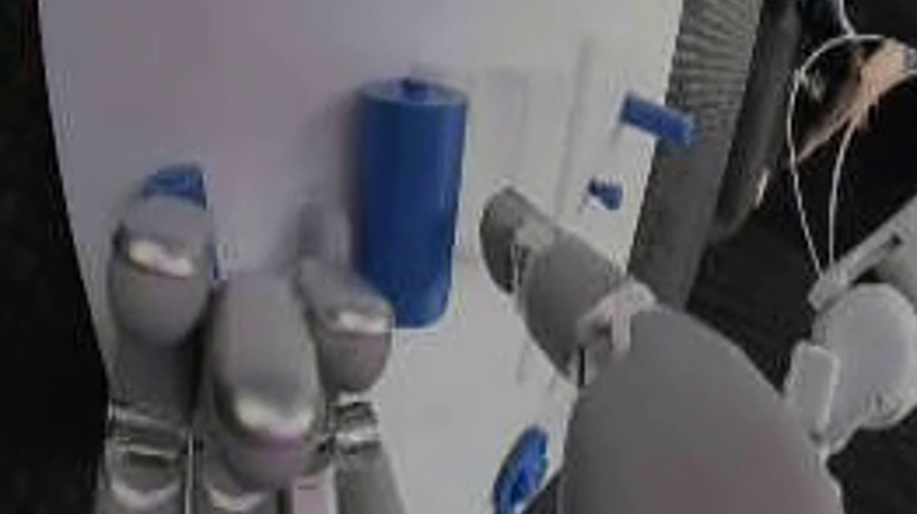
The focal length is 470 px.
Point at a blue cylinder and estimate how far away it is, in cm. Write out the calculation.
Pixel: (414, 194)
Endpoints: (353, 198), (457, 208)
Size in pixels = sqrt((457 - 353)^2 + (208 - 198)^2) = 104 px
Physical size ≈ 3.1 cm
Depth = focal length * physical size / size in pixels = 470 * 3.1 / 104 = 14.0 cm
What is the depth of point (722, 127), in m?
0.540
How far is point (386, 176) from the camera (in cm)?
12.9
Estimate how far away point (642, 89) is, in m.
0.286
